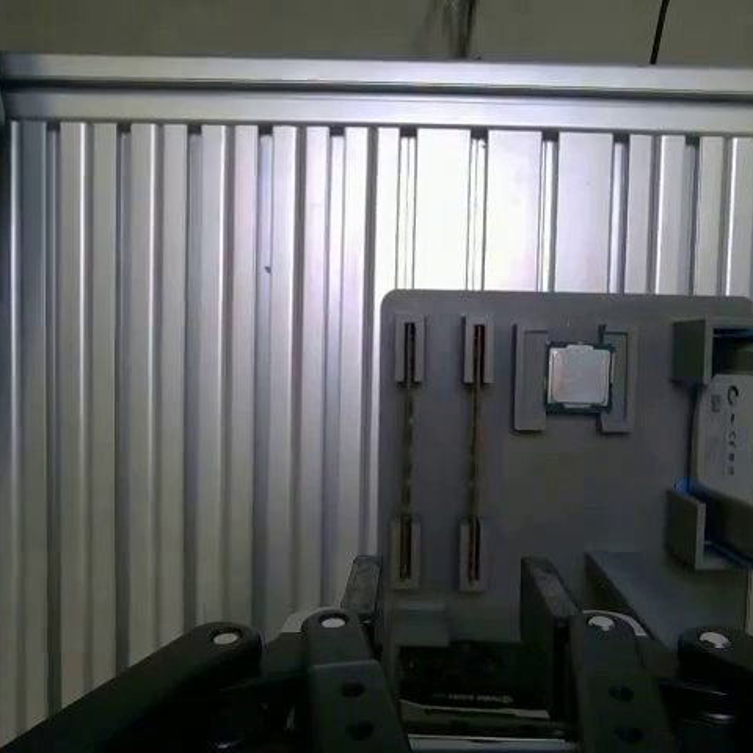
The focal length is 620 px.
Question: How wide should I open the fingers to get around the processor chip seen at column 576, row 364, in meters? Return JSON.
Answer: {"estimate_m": 0.033}

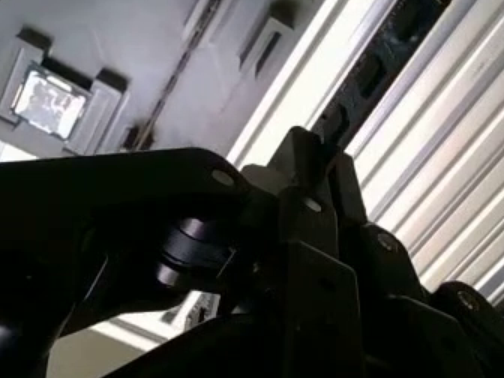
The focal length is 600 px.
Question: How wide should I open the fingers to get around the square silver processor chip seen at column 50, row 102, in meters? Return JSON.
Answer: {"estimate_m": 0.036}

